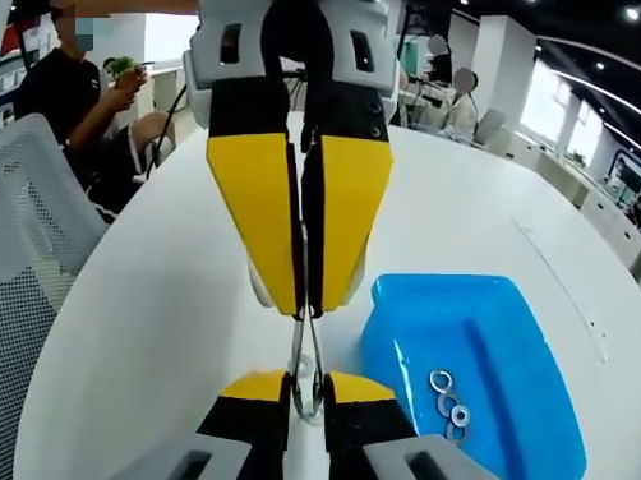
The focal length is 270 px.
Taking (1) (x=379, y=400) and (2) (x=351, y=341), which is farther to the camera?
(2) (x=351, y=341)

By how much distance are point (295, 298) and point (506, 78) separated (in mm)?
4533

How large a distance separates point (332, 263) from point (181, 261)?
0.183 metres

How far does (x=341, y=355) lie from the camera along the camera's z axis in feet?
0.540

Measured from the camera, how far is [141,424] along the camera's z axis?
10.0 cm

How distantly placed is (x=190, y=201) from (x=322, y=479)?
0.939 feet

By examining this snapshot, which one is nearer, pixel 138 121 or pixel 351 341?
pixel 351 341

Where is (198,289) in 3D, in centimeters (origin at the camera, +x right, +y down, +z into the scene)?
(-9.2, 3.7, 18.7)

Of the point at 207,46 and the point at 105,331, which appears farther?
the point at 105,331

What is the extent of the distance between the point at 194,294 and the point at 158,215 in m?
0.123

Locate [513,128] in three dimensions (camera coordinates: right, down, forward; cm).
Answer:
(309.2, -181.0, 322.0)

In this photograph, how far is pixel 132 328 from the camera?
147 millimetres

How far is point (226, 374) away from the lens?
0.140 m

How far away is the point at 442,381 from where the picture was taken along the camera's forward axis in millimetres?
152

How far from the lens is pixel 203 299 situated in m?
0.181

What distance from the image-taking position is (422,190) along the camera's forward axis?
1.269ft

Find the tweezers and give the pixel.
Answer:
(305,352)

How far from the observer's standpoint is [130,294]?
6.65 inches
